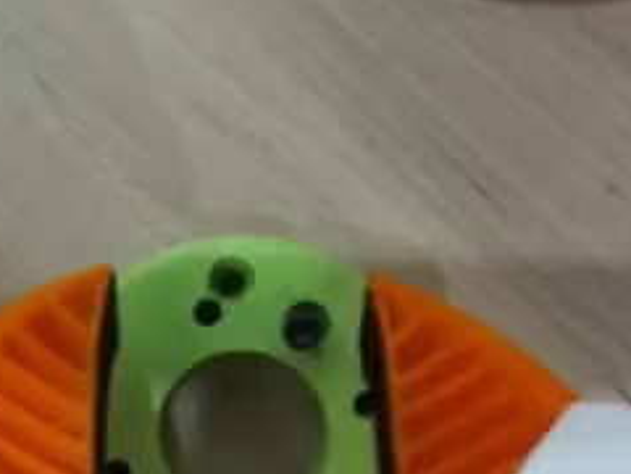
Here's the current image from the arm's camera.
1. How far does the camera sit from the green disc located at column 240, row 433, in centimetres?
22.3 cm from the camera.
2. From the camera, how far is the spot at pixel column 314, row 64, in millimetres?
I'd say 238 mm.
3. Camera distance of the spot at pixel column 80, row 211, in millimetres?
It's about 228 mm away.
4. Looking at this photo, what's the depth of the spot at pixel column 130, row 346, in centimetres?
The spot at pixel column 130, row 346 sits about 20.6 cm away.
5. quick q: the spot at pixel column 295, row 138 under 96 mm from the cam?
nope
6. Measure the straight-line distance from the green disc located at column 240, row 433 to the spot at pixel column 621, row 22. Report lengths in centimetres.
13.7 cm
